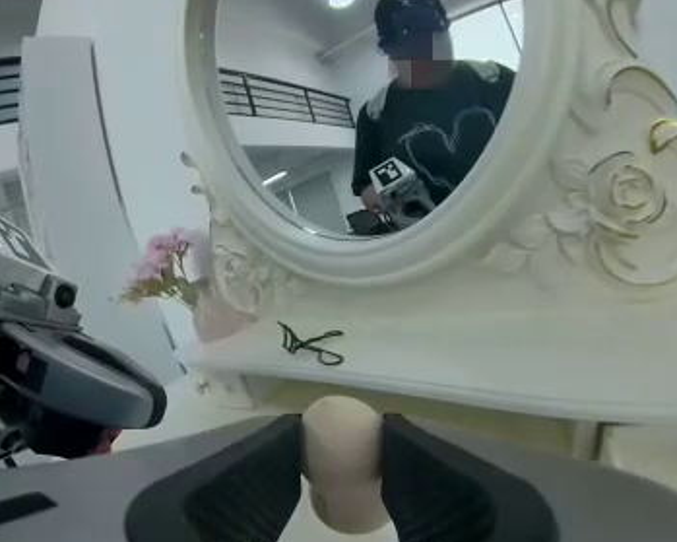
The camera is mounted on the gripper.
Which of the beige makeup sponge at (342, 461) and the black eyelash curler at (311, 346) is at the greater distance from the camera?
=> The black eyelash curler.
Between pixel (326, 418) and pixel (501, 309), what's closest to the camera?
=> Pixel (326, 418).
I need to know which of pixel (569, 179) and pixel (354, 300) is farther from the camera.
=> Pixel (354, 300).
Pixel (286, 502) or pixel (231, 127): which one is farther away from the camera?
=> Pixel (231, 127).
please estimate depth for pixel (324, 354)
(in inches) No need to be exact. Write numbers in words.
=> Twelve inches.
